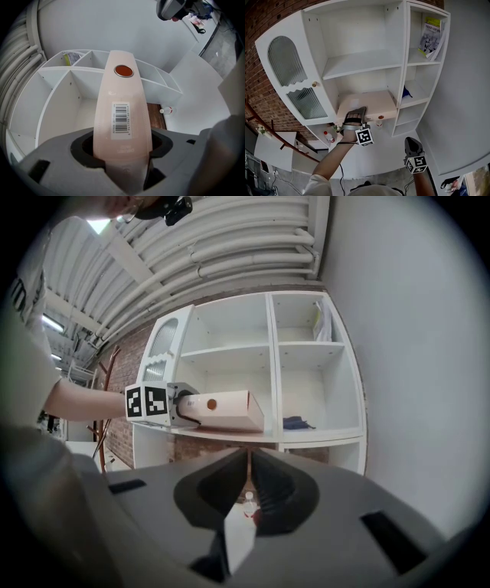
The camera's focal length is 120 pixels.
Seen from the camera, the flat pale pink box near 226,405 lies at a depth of 26.6 centimetres.
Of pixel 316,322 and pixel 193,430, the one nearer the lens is pixel 193,430.
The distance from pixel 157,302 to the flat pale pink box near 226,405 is 173.3 centimetres.
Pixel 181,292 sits 91.8 centimetres from the camera.
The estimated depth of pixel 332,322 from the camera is 37.6 centimetres.
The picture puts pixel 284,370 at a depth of 57.8 centimetres.
